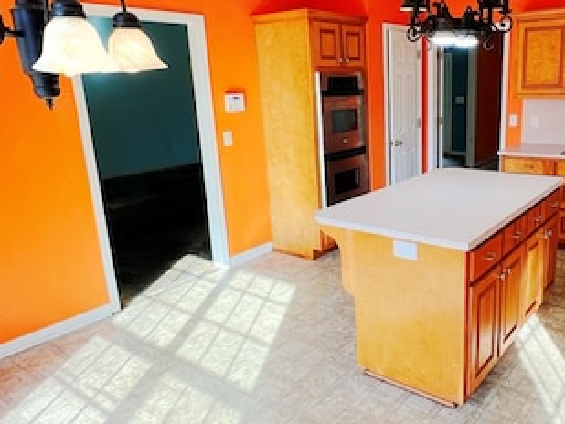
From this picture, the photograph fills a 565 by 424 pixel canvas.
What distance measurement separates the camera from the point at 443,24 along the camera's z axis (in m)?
2.34

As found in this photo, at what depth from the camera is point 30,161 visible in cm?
331

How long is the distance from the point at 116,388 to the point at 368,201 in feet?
5.59

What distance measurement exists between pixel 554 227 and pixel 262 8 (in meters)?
3.07

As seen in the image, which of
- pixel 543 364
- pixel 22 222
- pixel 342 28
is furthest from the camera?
pixel 342 28

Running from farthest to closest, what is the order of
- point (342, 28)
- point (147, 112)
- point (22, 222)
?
point (147, 112)
point (342, 28)
point (22, 222)

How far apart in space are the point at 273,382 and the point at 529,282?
159cm

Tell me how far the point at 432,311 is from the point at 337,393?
27.8 inches

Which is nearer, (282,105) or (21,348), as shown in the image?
(21,348)

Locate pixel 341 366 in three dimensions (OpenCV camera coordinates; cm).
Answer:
(36, 87, 277)

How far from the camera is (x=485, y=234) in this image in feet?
6.67

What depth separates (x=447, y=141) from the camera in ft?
25.1

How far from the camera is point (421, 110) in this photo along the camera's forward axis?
5.23 meters

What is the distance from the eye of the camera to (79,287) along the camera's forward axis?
11.9 feet

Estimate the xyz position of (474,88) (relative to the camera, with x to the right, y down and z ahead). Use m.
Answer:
(2.91, -1.86, 6.83)

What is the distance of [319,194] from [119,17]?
9.08 feet

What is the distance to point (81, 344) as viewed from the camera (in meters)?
3.42

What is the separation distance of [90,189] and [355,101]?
2.26 m

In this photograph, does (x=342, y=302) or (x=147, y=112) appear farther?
(x=147, y=112)

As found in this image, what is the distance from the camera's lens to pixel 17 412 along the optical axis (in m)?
2.82

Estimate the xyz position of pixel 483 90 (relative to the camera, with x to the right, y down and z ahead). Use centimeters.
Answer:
(315, -189, 702)

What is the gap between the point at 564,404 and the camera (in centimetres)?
218

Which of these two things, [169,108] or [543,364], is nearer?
[543,364]
